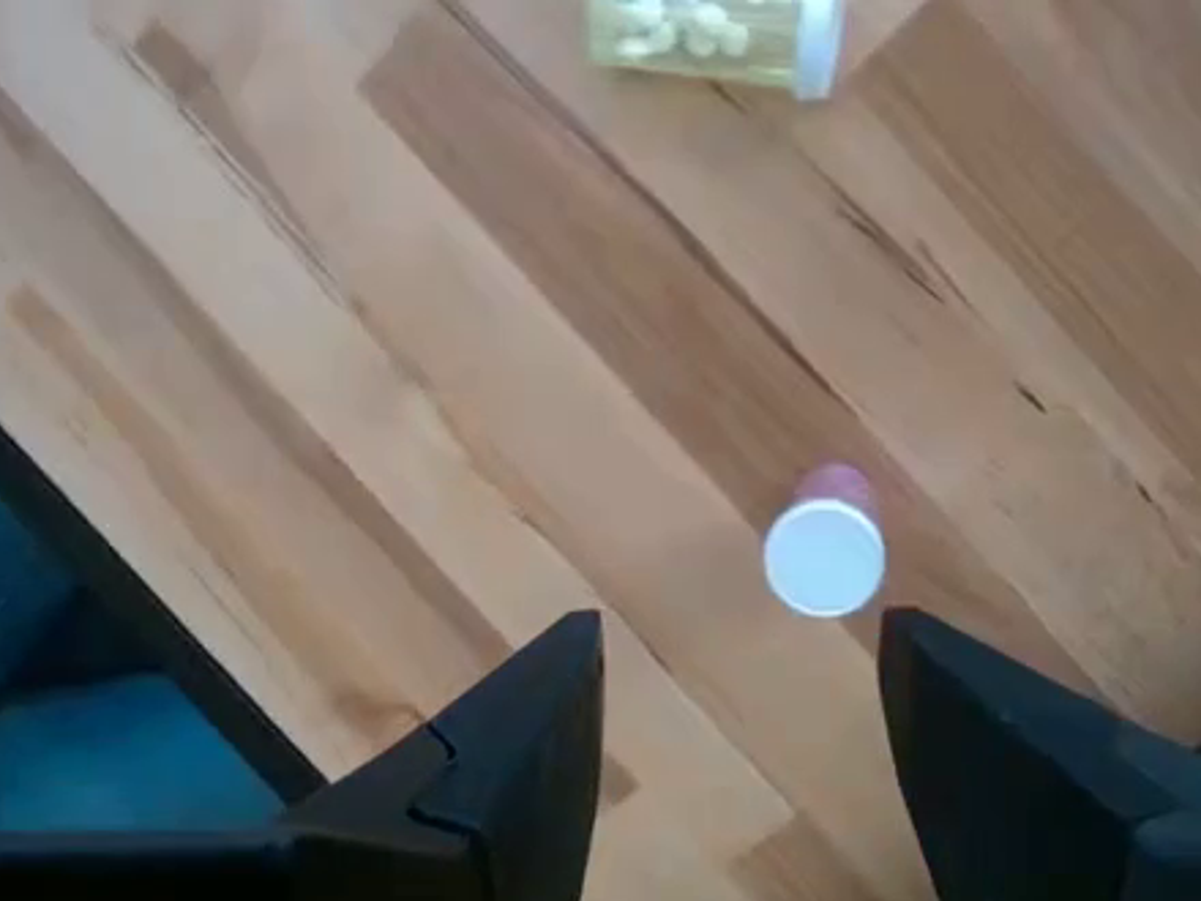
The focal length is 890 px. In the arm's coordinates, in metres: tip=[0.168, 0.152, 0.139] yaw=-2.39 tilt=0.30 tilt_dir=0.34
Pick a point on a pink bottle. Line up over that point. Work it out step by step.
Pink bottle: at (822, 555)
Where the gripper would land: (855, 432)
Error right in the picture ≈ -0.002 m
Error up in the picture ≈ -0.018 m
Picture right, in the arm's axes = (cos(yaw), sin(yaw)) = (cos(-2.39), sin(-2.39)) = (-0.731, -0.683)
Picture up, in the arm's axes = (-sin(yaw), cos(yaw)) = (0.683, -0.731)
Move = error right * picture right + error up * picture up = -0.002 * (-0.731, -0.683) + (-0.018) * (0.683, -0.731) = (-0.011, 0.015) m
Goal = tip + move = (0.168, 0.152) + (-0.011, 0.015) = (0.157, 0.167) m
Distance to move = sqrt((-0.011)^2 + 0.015^2) = 0.019 m
Lined up already (within 0.02 m)? 0.019 < 0.02, so yes
